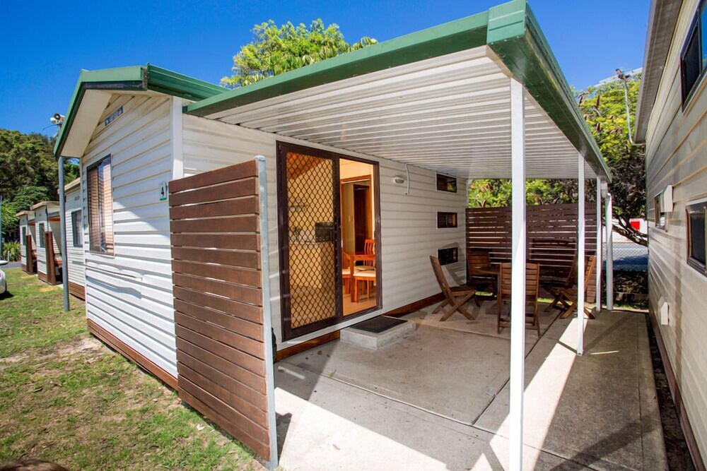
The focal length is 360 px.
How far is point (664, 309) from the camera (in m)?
3.293
